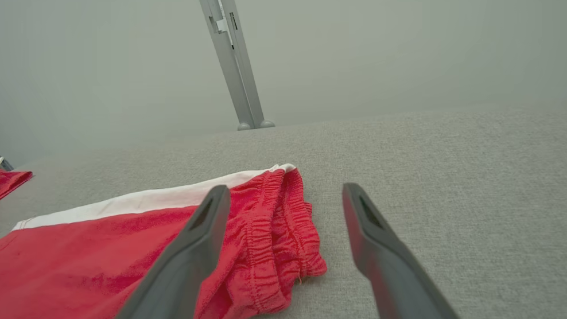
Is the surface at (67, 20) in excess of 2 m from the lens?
no
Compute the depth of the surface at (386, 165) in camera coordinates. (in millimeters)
292 mm
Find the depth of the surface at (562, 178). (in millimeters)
238 mm
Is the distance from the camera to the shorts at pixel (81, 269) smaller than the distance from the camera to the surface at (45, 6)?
yes
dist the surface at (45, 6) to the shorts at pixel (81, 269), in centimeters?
78.2 cm
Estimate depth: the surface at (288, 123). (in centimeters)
75.4 cm
